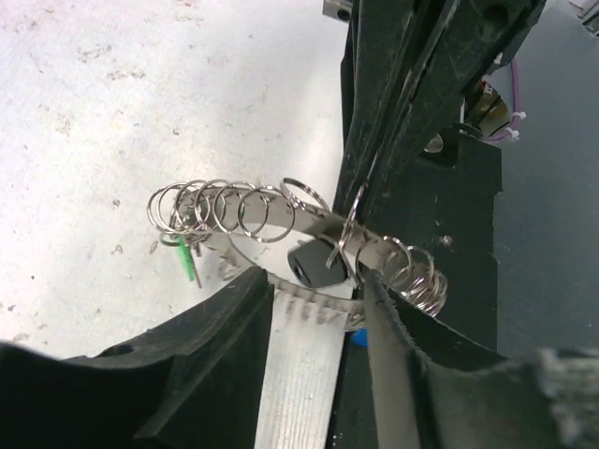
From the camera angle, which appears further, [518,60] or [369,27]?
[518,60]

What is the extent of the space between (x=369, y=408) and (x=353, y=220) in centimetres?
20.3

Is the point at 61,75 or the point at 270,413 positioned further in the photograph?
the point at 61,75

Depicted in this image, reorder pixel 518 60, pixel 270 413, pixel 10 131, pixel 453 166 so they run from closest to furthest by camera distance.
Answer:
pixel 270 413
pixel 10 131
pixel 453 166
pixel 518 60

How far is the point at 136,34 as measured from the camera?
377mm

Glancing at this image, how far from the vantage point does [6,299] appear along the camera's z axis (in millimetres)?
271

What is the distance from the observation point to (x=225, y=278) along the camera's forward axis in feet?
1.013

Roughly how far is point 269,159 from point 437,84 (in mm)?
244

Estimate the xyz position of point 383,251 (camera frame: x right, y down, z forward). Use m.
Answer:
(0.033, 0.011, 0.158)

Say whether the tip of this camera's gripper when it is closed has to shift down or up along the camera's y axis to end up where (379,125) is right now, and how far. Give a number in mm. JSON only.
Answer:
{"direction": "up", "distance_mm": 52}

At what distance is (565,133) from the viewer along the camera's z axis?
473 mm

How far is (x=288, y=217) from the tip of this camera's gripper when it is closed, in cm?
2.5

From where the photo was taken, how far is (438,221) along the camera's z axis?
37.4 centimetres

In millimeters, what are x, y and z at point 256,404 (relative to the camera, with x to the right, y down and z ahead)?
(-13, 57, 128)

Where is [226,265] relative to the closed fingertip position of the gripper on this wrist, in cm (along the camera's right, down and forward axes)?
(-6.0, 1.2, 16.4)

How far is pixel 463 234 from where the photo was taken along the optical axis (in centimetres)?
37.6

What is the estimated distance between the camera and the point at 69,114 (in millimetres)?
331

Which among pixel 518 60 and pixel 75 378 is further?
pixel 518 60

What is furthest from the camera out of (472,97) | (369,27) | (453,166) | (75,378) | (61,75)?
(472,97)

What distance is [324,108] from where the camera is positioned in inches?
15.55

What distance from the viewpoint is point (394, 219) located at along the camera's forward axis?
36.4 cm

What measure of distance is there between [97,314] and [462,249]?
0.304 metres

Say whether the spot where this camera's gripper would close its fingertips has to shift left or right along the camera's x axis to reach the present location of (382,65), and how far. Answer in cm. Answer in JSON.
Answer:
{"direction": "right", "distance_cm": 2.0}

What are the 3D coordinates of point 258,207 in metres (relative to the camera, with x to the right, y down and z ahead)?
(-0.015, -0.007, 0.158)

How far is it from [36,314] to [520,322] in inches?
15.04

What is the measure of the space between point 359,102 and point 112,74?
29.6cm

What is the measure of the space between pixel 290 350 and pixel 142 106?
0.234 meters
